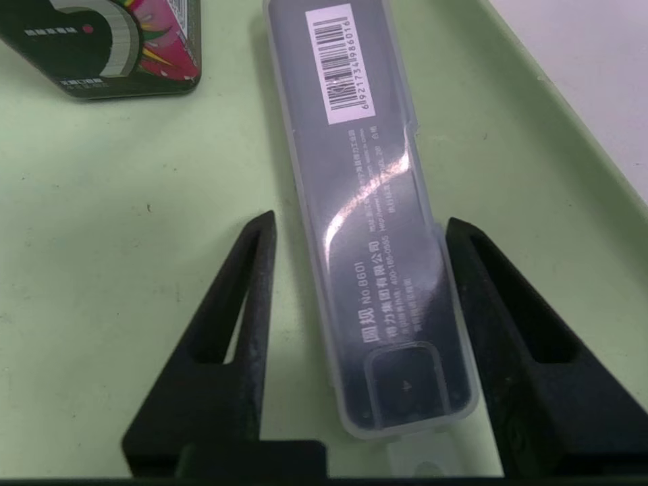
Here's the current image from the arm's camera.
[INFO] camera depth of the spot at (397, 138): 0.12 m
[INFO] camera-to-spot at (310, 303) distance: 0.12 m
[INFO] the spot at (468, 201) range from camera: 0.13 m
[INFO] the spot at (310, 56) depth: 0.12 m
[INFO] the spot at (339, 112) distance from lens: 0.12 m
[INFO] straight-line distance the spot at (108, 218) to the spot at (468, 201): 0.11 m
